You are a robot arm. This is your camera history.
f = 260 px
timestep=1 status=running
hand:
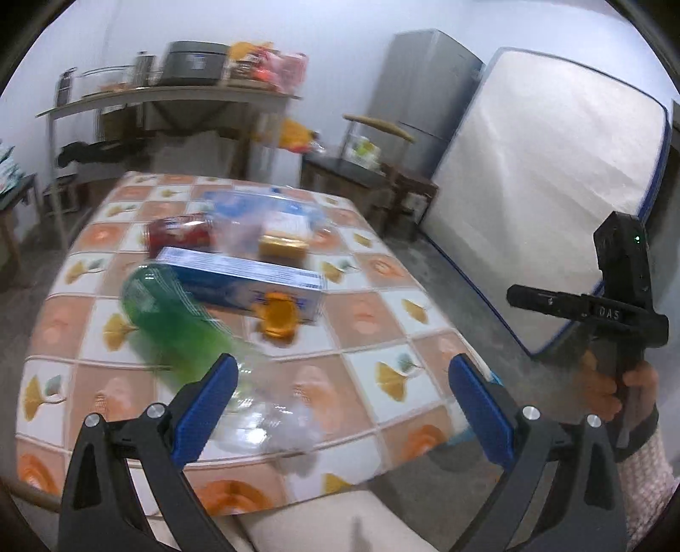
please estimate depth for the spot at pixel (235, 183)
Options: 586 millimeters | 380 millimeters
586 millimeters
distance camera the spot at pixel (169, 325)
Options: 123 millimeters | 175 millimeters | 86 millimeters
175 millimeters
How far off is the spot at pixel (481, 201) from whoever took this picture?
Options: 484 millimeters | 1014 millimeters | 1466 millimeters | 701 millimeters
1466 millimeters
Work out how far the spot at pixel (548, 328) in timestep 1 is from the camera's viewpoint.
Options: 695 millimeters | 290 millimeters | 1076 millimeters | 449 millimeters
1076 millimeters
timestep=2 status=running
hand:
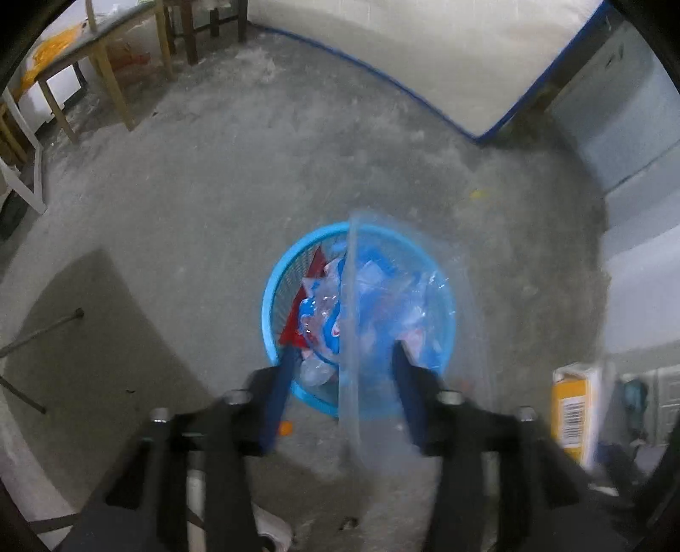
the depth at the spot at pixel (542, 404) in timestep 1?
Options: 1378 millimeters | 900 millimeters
900 millimeters
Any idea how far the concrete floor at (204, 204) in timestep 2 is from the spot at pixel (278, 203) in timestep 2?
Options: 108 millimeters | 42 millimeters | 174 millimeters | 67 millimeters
108 millimeters
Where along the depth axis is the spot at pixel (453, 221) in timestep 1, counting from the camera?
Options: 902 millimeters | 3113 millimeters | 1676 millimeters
1676 millimeters
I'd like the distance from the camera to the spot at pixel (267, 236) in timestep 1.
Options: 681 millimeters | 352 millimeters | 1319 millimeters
352 millimeters
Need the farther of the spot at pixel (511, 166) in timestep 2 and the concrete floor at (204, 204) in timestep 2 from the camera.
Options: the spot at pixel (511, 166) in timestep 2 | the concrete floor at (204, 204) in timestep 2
the spot at pixel (511, 166) in timestep 2
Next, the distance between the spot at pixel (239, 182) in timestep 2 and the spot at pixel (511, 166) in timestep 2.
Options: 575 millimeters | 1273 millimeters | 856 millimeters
575 millimeters
